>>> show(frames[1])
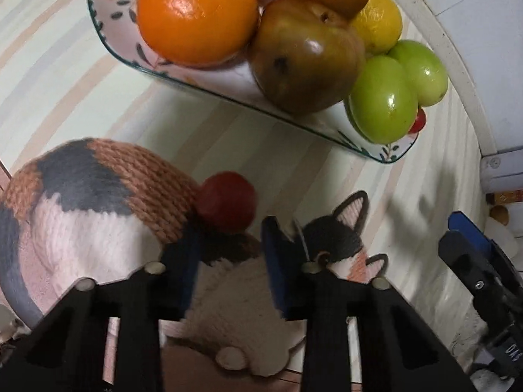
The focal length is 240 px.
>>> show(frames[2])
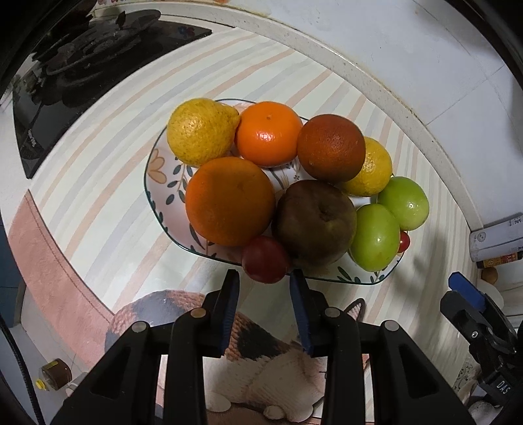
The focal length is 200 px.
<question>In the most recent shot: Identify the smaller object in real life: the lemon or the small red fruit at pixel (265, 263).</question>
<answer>the small red fruit</answer>
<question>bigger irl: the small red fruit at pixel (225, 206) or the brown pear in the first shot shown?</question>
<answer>the brown pear</answer>
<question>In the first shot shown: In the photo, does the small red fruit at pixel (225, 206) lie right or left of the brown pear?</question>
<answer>left</answer>
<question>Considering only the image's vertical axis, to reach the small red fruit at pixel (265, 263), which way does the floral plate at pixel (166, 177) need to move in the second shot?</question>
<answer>down</answer>
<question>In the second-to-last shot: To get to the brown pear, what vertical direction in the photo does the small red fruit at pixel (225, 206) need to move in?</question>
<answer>up</answer>
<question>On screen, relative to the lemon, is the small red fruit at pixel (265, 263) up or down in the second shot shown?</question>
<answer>down</answer>
